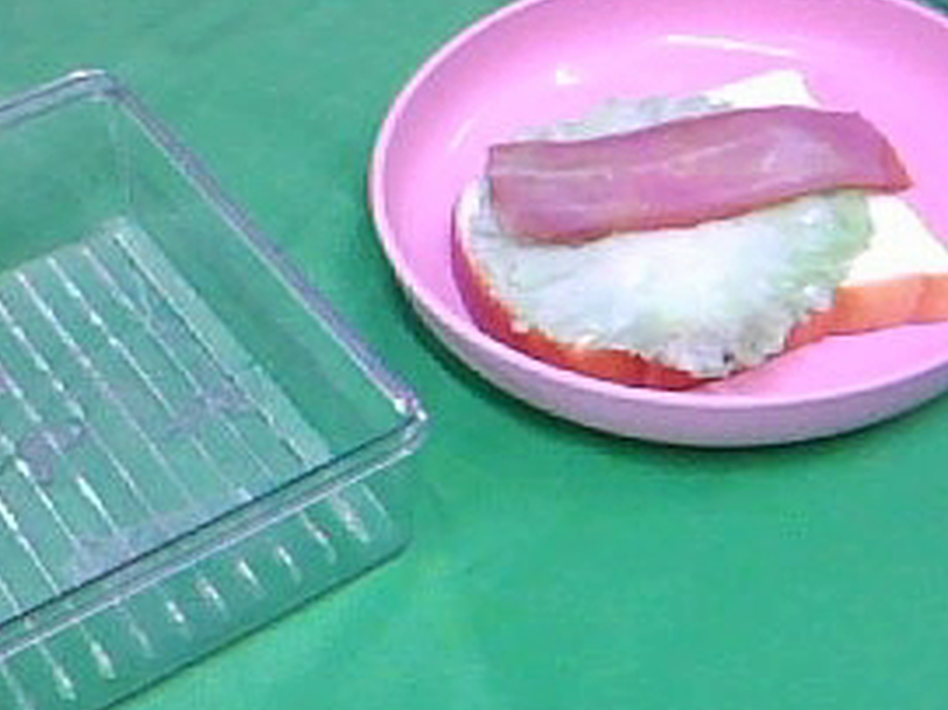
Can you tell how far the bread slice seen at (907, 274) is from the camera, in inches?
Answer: 19.6 in
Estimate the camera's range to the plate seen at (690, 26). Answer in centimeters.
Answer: 58.6 cm
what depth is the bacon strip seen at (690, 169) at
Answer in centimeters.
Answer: 51.7 cm
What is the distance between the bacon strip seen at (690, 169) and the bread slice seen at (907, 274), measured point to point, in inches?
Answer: 2.8 in
